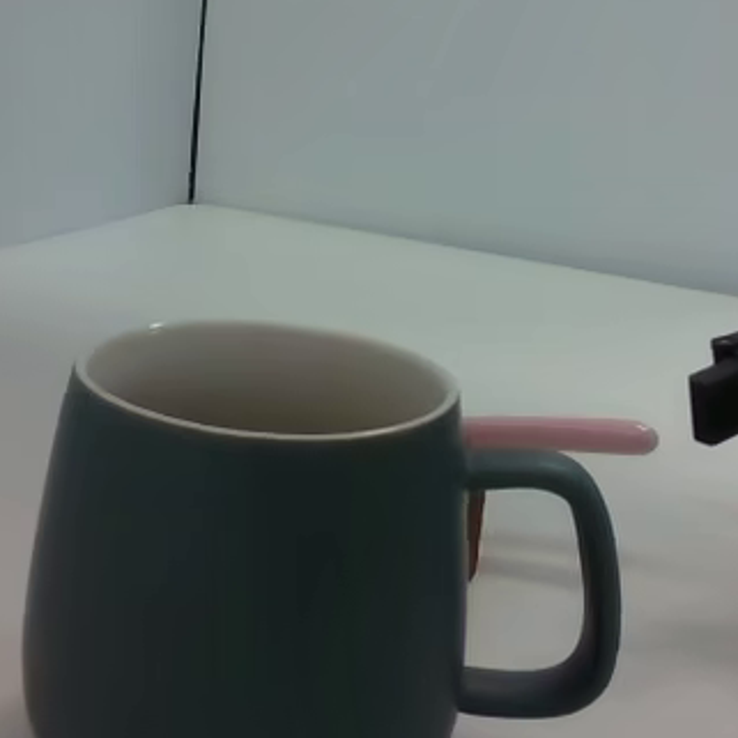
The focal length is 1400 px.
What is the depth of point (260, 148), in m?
0.943
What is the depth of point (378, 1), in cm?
89.2
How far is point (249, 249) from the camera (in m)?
0.833
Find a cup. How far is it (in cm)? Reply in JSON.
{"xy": [267, 552], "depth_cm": 24.6}
